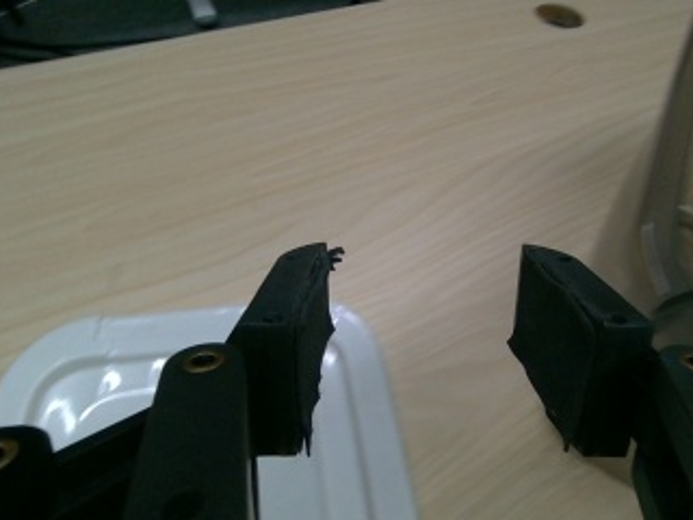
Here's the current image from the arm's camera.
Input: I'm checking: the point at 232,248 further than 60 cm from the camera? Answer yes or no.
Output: no
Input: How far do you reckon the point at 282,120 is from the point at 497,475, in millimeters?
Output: 266
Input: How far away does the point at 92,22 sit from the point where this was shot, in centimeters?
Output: 158.9
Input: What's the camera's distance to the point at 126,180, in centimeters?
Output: 30.3
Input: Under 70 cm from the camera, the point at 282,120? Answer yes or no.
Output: yes
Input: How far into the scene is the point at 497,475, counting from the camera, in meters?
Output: 0.202
